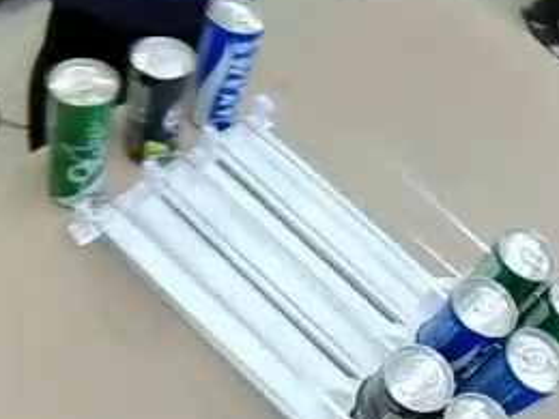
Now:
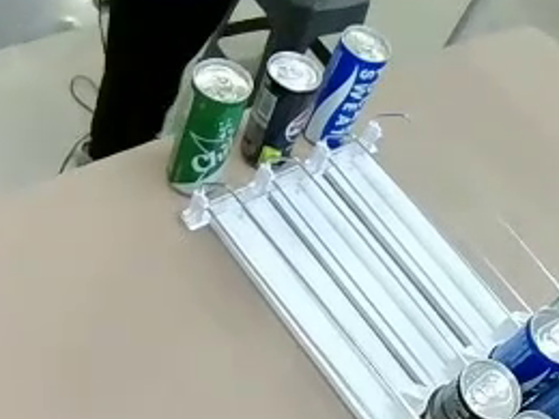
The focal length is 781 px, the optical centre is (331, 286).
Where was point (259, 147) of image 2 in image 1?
[140, 144]
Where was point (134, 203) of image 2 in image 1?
[19, 223]
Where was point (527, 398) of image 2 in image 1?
[461, 376]
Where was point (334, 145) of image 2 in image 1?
[223, 127]
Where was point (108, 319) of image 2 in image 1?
[6, 358]
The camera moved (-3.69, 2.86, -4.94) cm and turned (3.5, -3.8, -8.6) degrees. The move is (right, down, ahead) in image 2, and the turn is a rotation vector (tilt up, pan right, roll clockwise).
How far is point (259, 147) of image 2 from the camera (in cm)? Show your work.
Same point in image 1: (140, 144)
Lens distortion: too large to triangulate
Estimated depth ~ 75.1 cm
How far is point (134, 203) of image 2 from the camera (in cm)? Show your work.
Same point in image 1: (19, 223)
Lens distortion: too large to triangulate
Estimated depth ~ 69.7 cm
